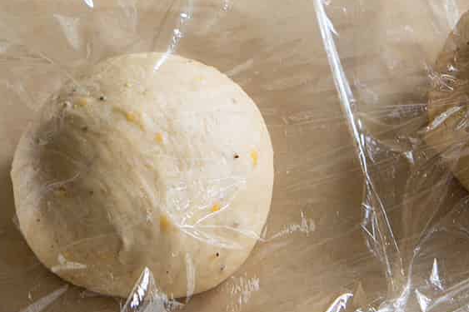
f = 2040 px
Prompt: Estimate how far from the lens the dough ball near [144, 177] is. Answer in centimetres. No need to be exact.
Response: The depth is 49 centimetres.

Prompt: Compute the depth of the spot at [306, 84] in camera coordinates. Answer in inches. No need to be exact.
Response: I'd estimate 21 inches.

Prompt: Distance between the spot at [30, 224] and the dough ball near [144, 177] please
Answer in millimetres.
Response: Approximately 31 millimetres.

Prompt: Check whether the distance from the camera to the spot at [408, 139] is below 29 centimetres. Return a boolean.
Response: false

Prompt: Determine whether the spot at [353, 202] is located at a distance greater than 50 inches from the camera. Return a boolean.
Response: false

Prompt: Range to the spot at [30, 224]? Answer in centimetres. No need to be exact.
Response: The camera is 50 centimetres from the spot at [30, 224].

